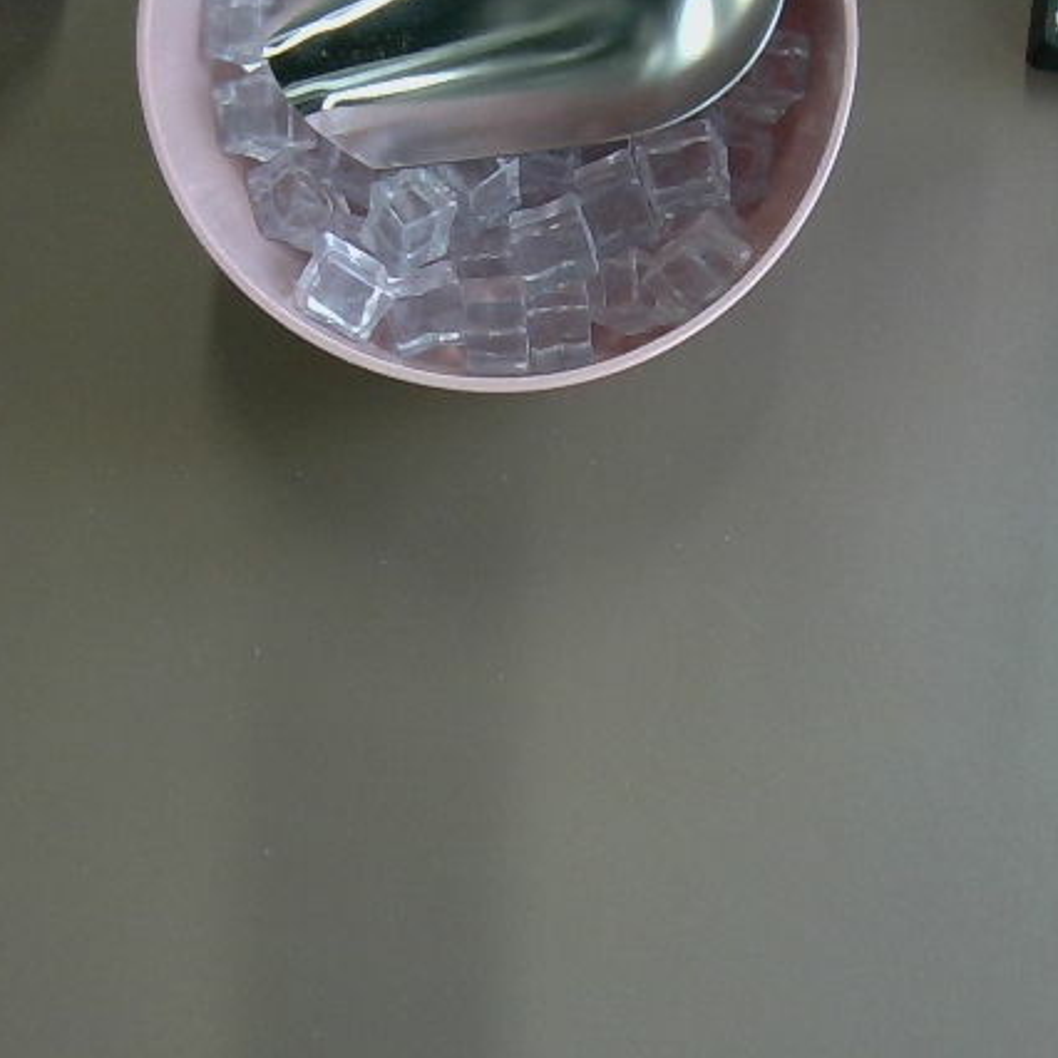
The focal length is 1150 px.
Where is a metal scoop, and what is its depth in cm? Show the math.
Location: (415, 65)
Endpoints: (271, 67), (746, 67)
Span in pixels = 746 − 271 = 475 px
Real span ≈ 13.3 cm
Distance = focal length × real span ÷ span in pixels = 1150 × 13.3 ÷ 475 = 32.2 cm
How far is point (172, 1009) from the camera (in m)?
0.393
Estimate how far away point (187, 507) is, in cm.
40.3
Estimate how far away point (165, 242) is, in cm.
40.8
